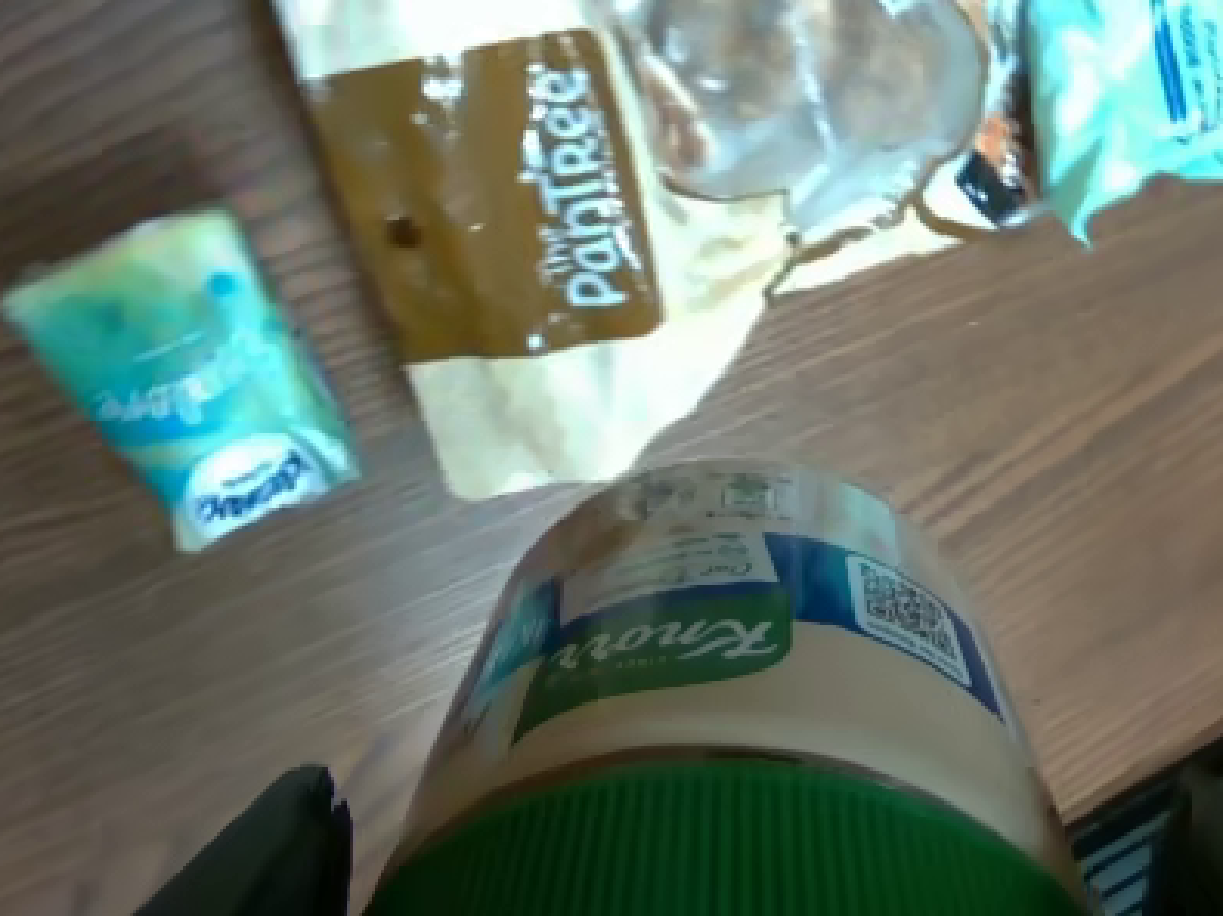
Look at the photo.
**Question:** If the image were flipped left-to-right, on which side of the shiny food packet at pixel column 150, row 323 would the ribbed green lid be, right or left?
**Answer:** left

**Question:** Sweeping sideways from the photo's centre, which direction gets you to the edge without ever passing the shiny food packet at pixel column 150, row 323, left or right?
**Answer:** right

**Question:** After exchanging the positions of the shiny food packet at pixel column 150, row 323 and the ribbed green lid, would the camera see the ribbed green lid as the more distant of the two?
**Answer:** yes

